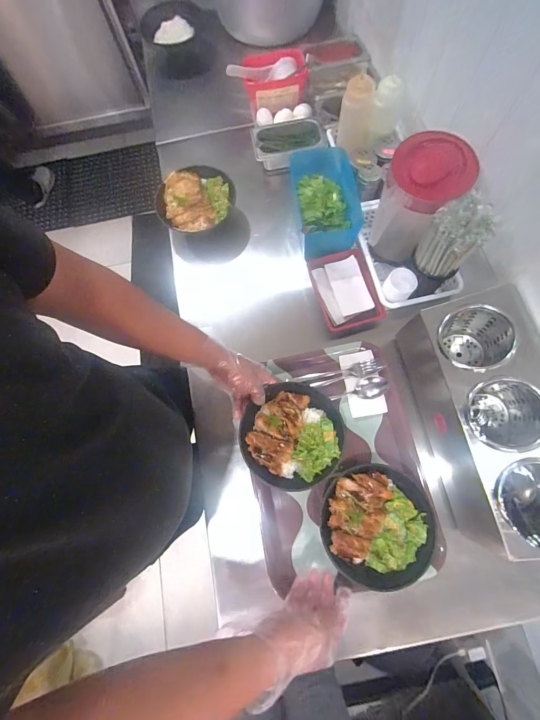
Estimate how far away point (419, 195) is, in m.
0.503
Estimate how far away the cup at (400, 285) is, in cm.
62.4
